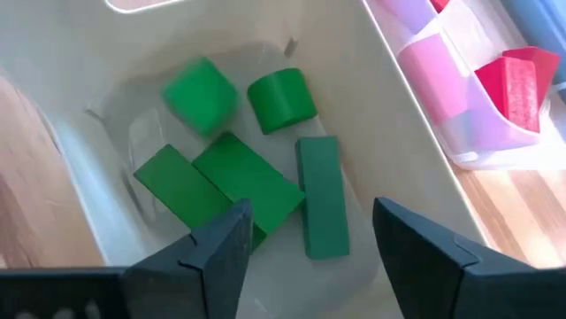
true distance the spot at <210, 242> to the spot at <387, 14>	0.200 metres.
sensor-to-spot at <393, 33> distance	0.206 metres.
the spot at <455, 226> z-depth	0.127 metres.
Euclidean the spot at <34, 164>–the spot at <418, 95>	0.249 metres.
